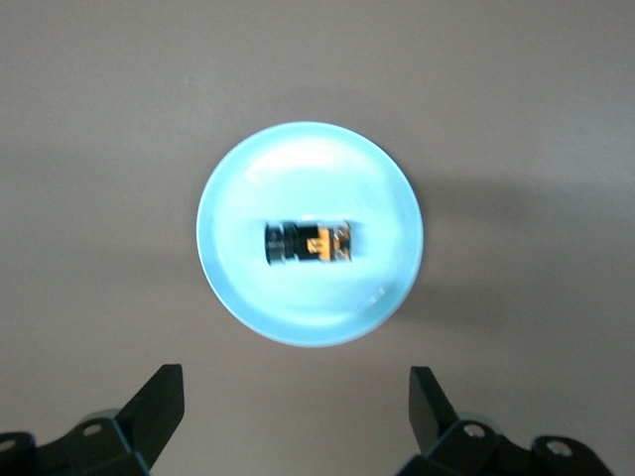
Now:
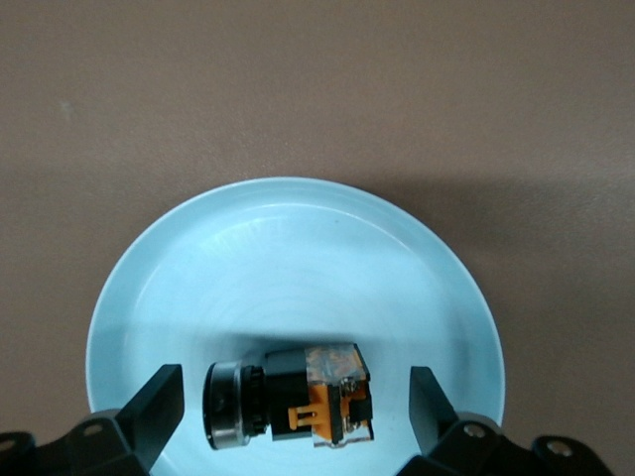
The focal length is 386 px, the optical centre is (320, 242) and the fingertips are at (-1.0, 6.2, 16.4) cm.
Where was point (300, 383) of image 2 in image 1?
[314, 231]
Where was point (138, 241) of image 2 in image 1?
[228, 156]
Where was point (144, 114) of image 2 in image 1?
[230, 84]
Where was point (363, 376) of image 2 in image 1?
[347, 228]
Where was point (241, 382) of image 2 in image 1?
[283, 230]
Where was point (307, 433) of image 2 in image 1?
[316, 257]
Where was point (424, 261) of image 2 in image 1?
[385, 175]
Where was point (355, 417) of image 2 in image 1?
[342, 248]
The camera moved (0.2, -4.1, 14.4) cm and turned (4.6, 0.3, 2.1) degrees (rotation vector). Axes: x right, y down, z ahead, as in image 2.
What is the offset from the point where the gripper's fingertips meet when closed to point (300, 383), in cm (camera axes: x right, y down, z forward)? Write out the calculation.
In image 1: (314, 231)
Lens distortion: small
Without the rotation = (314, 231) rotated by (-4.6, -0.3, -2.1) degrees = (312, 262)
Disparity in y = 262 - 383 = -121 px
Pixels from centre = 262 - 242 = 20 px
Depth = (focal length * move down - pixels from centre * move ahead) / disparity = (386 * (-4.1) - 20 * 14.4) / (-121) = (-1582.6 - 288) / (-121) = -1870.6 / (-121) = 15.5 cm
Right of the camera = (x - centre x) * depth / focal length = (300 - 320) * 15.5 / 386 = -0.8 cm
Down from the camera = (y - centre y) * depth / focal length = (383 - 242) * 15.5 / 386 = 5.7 cm
Offset = (right, down, depth) - fingertips = (-0.8, 5.7, 15.5) - (-1.0, 6.2, 16.4) = (0.2, -0.5, -0.9) cm
Would closing now pinch that exact spot? yes
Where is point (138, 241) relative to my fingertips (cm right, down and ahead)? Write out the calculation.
In image 1: (228, 156)
Lens distortion: small
Without the rotation = (228, 156) rotated by (-4.6, -0.3, -2.1) degrees = (225, 191)
Disparity in x = 225 - 138 = 87 px
Pixels from centre = 225 - 320 = -95 px
Depth = (focal length * move right - pixels from centre * move ahead) / disparity = (386 * 0.2 - (-95) * 14.4) / 87 = (77.2 - (-1368)) / 87 = 1445.2 / 87 = 16.6 cm
Right of the camera = (x - centre x) * depth / focal length = (138 - 320) * 16.6 / 386 = -7.8 cm
Down from the camera = (y - centre y) * depth / focal length = (241 - 242) * 16.6 / 386 = 0.0 cm
Offset = (right, down, depth) - fingertips = (-7.8, 0.0, 16.6) - (-1.0, 6.2, 16.4) = (-6.8, -6.2, 0.2) cm
Would closing now pinch that exact spot? no
